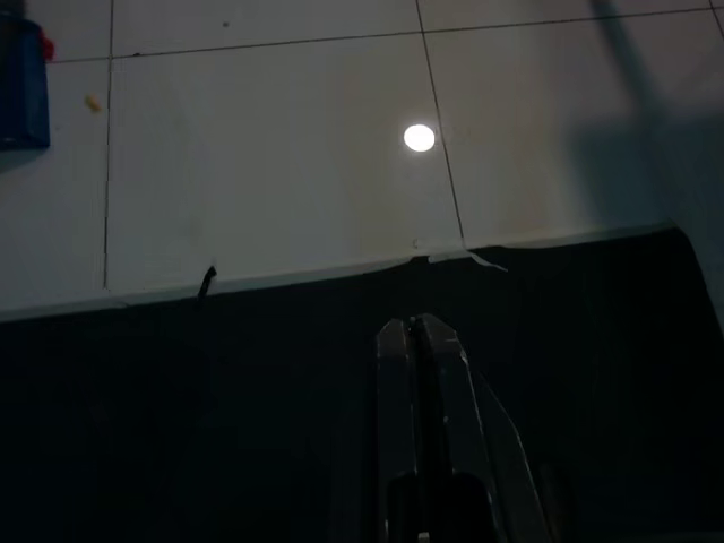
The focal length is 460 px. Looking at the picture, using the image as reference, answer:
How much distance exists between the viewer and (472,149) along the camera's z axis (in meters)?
0.780

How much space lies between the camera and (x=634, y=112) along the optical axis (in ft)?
2.730

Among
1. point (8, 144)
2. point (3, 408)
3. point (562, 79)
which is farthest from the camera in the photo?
point (562, 79)

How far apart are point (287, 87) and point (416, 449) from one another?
80.8 centimetres

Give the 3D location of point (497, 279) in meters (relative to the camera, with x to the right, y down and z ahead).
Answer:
(0.199, 0.013, 0.718)

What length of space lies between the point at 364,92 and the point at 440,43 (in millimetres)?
174

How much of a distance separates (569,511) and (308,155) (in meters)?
0.657

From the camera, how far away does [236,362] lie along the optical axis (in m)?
0.655

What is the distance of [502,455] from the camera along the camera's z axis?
0.069 meters

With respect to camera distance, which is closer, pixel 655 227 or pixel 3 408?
pixel 3 408

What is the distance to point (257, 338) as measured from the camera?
2.185ft

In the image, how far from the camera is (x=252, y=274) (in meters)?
0.689

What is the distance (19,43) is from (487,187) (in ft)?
2.598

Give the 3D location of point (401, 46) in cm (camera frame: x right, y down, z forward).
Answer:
(5.7, -40.1, 82.2)

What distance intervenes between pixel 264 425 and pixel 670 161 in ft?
2.661

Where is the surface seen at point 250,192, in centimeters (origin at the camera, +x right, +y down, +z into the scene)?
(-18.6, -12.4, 72.7)

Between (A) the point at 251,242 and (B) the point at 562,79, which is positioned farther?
(B) the point at 562,79

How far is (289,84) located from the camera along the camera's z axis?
790 mm

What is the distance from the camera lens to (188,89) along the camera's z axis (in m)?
0.774

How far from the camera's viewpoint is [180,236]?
2.286 ft

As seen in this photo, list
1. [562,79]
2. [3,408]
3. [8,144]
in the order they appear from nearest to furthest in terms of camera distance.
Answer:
[3,408] < [8,144] < [562,79]

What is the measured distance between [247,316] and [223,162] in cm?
25.6

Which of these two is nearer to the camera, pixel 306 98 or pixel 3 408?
pixel 3 408
